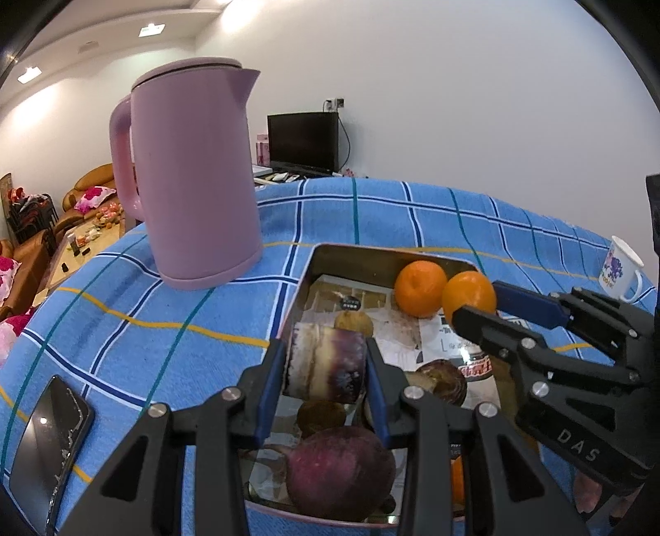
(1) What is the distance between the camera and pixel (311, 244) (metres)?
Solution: 0.311 m
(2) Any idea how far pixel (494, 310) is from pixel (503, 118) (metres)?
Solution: 1.369 m
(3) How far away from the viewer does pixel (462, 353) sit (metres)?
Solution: 0.172 m
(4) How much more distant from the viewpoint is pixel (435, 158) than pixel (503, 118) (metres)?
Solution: 0.394 m
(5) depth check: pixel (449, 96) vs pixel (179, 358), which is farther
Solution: pixel (449, 96)
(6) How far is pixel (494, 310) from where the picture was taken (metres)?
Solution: 0.125 m
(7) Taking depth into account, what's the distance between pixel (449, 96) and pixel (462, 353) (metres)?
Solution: 1.452 m
